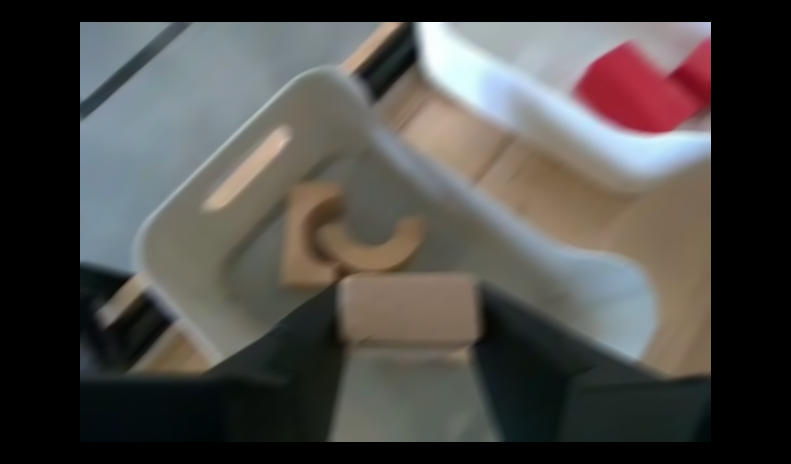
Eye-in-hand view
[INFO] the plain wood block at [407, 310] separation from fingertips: 2 centimetres.
